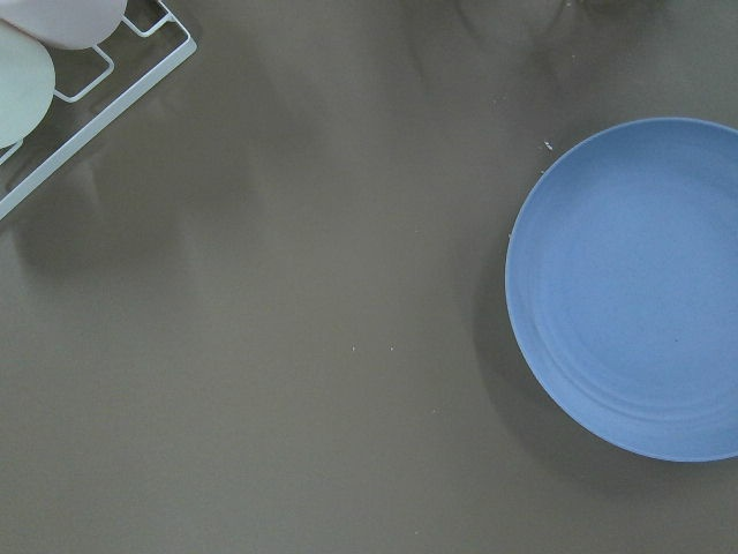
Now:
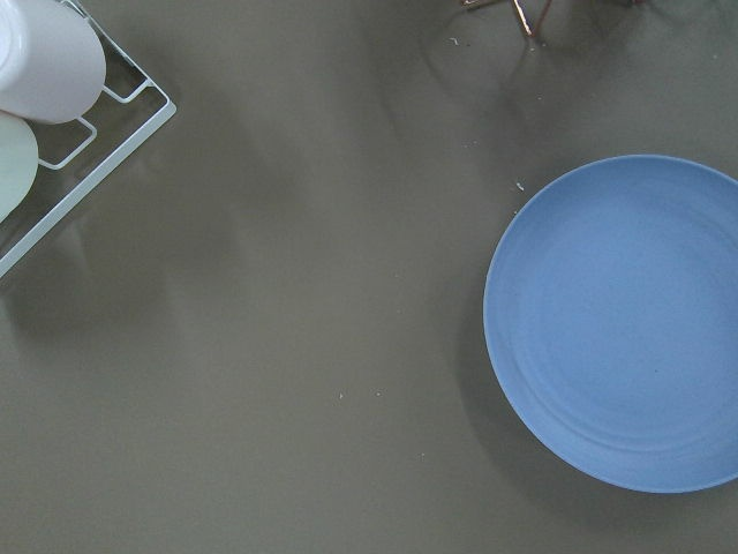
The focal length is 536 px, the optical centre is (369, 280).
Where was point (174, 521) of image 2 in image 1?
[179, 465]
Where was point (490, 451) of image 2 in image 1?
[502, 413]
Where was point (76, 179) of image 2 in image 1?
[91, 113]
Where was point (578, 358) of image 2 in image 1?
[597, 323]
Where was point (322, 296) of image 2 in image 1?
[339, 247]
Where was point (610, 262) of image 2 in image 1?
[637, 228]
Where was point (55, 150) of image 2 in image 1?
[71, 82]
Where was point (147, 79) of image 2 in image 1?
[167, 13]
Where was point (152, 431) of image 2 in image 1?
[160, 374]
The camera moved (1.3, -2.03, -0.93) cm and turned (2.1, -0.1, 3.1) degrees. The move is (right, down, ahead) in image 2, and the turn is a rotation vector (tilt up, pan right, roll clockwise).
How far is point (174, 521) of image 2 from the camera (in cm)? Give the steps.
In image 1: (179, 465)
Lens distortion: small
With the camera's turn undone = (179, 465) rotated by (-2.1, 0.1, -3.1) degrees = (188, 497)
Parallax in y = 497 - 521 = -24 px
Pixels from centre = 497 - 280 = 217 px
Depth = (focal length × move down - pixels from centre × move ahead) / parallax = (536 × (-2.03) - 217 × (-0.93)) / (-24) = (-1088.08 - (-201.81)) / (-24) = -886.27 / (-24) = 36.9 cm
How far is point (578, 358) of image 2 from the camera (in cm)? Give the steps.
In image 1: (597, 323)
Lens distortion: small
With the camera's turn undone = (597, 323) rotated by (-2.1, 0.1, -3.1) degrees = (601, 330)
Parallax in y = 330 - 358 = -28 px
Pixels from centre = 330 - 280 = 50 px
Depth = (focal length × move down - pixels from centre × move ahead) / parallax = (536 × (-2.03) - 50 × (-0.93)) / (-28) = (-1088.08 - (-46.5)) / (-28) = -1041.58 / (-28) = 37.2 cm
